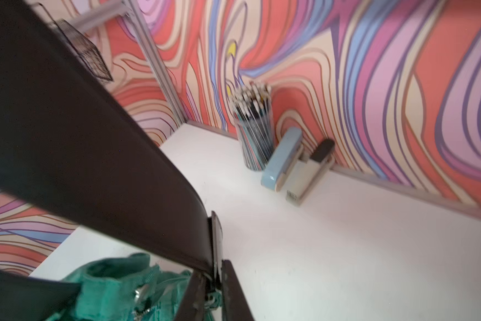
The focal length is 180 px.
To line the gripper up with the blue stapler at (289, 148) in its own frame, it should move 6.6 in right and 2.8 in down.
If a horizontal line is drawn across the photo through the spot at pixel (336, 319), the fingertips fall above it.
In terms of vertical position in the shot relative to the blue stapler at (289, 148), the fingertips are further down.
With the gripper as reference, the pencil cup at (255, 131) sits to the right.
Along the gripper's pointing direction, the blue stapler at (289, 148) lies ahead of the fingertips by 13.2 in.
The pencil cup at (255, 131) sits 15.8 in from the camera.
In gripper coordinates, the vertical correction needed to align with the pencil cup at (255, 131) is 1.2 in down.
